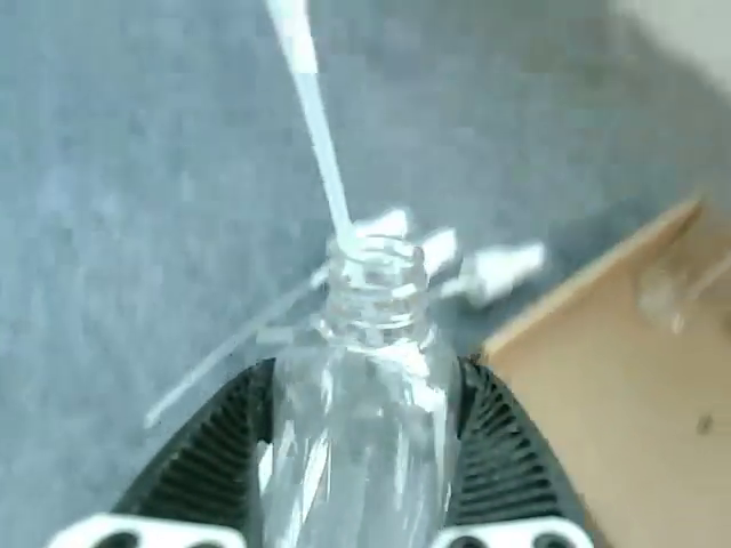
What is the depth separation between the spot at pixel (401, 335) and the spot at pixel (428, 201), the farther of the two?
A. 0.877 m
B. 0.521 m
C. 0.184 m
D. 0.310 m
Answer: C. 0.184 m
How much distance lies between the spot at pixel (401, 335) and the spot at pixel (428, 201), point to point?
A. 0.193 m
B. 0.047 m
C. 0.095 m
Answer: A. 0.193 m
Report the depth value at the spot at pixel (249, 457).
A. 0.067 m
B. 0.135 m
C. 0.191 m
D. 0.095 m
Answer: D. 0.095 m
